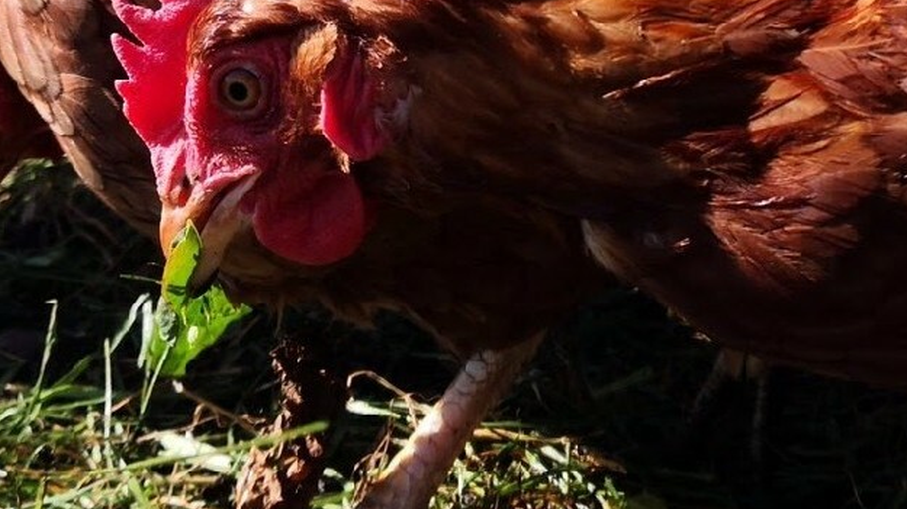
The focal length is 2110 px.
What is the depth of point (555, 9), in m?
0.44
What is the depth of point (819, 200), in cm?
42.3
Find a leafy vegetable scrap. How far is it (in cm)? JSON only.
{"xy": [185, 313], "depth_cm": 48.3}
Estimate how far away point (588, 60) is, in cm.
43.8
